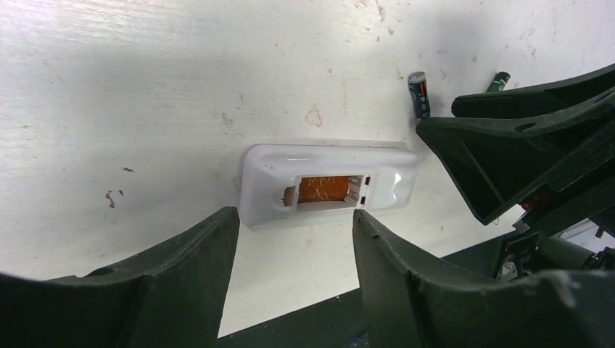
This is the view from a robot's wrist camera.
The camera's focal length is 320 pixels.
Question: if the hand moves 400 millimetres straight ahead, does it still fall short of the green-black battery at x=502, y=76
Return a boolean.
Answer: False

Question: Checking alignment with the green-black battery at x=502, y=76: does the arm go left or right?
Answer: Right.

